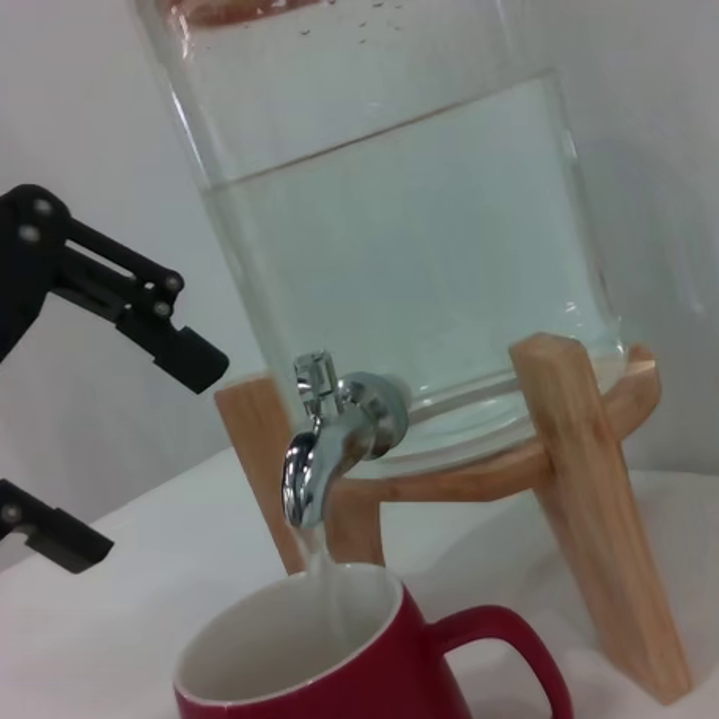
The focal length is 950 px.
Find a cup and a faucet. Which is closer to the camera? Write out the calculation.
Cup: pixel (381, 677), depth: about 29.1 cm
Faucet: pixel (356, 412), depth: about 34.5 cm
Depths: 29.1 < 34.5
Answer: cup
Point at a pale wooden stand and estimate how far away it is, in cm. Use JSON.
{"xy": [573, 464], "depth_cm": 33.6}
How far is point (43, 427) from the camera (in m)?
1.144
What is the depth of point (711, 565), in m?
0.439
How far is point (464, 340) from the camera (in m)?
0.367
